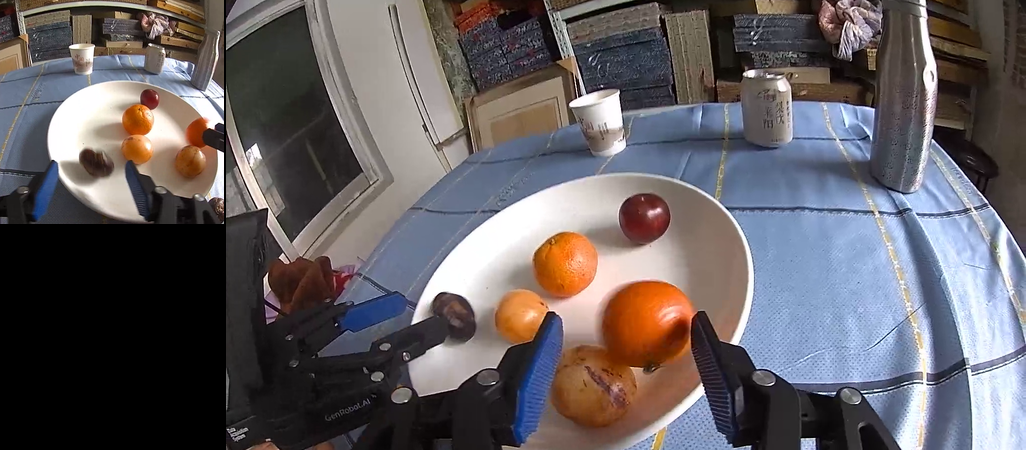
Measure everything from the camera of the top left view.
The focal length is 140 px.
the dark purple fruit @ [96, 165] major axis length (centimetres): 3.9
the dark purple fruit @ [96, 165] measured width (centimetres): 2.7
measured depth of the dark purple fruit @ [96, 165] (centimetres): 13.4
